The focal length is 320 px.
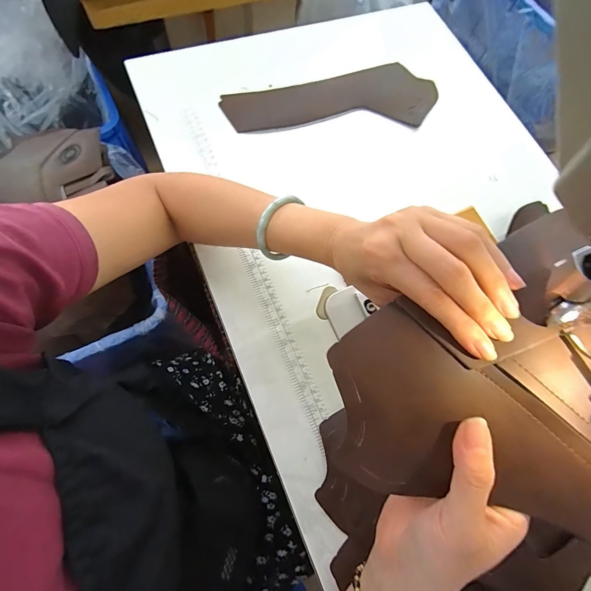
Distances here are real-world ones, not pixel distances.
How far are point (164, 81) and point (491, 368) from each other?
0.527 m

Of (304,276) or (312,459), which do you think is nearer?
(312,459)

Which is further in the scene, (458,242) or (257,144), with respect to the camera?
(257,144)

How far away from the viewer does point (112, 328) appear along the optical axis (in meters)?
0.541

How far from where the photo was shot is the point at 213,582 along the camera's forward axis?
0.308m

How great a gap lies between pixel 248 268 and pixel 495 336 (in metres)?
0.271

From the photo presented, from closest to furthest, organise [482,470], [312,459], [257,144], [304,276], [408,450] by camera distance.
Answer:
[482,470]
[408,450]
[312,459]
[304,276]
[257,144]

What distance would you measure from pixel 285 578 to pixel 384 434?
0.392m

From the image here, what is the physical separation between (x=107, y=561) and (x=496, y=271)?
27.9 cm

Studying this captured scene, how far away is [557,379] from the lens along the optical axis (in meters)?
0.177

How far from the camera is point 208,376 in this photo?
1.675 feet

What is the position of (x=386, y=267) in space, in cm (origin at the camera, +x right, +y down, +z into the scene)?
(5.5, -1.7, 19.3)

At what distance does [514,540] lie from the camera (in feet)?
0.585

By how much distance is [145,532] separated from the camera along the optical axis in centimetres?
22.1

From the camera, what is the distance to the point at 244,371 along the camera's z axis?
0.352m

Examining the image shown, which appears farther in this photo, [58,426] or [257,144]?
[257,144]

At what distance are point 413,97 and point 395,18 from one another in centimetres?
15.3

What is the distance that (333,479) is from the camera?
12.52 inches

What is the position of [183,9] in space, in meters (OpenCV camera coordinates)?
(-0.193, -0.491, 0.552)

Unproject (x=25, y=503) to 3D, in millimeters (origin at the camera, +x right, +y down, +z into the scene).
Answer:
(-136, 105, 162)

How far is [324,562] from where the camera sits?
29.9cm

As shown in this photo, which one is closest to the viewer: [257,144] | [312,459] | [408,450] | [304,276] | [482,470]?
[482,470]

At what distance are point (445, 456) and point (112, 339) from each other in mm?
497
